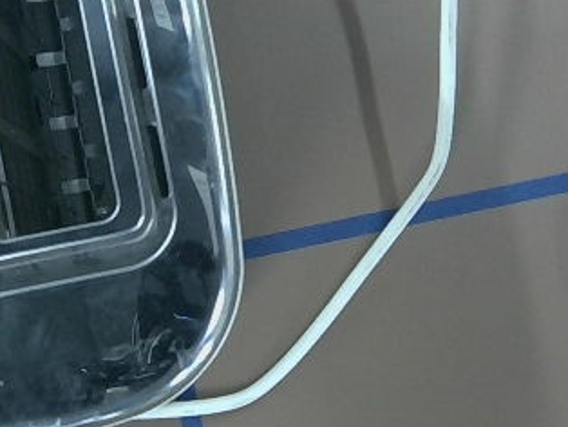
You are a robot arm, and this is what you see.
Farther one, the point at 122,60 or the point at 395,319?

the point at 395,319

Under 180 millimetres from the camera, the point at 469,158?

no

How far is the point at 398,40 from where the picture was taken? No need to be exact. Write numbers in words.

four hundred twenty-seven millimetres

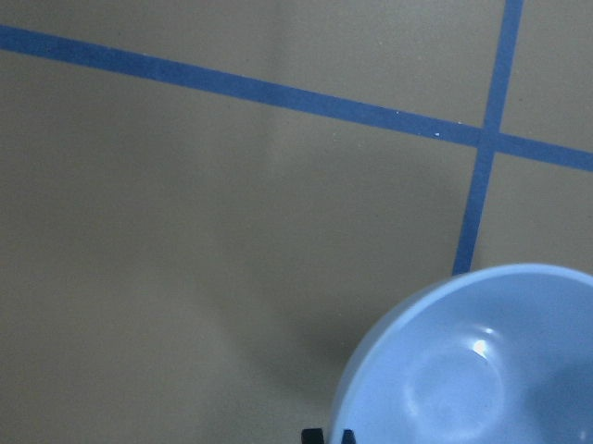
Under 100 millimetres from the camera, the point at 375,291?

no

How far is the point at 109,76 from where the picture was taken? No need to be exact. Write numbers in words.

one hundred eighty-six millimetres

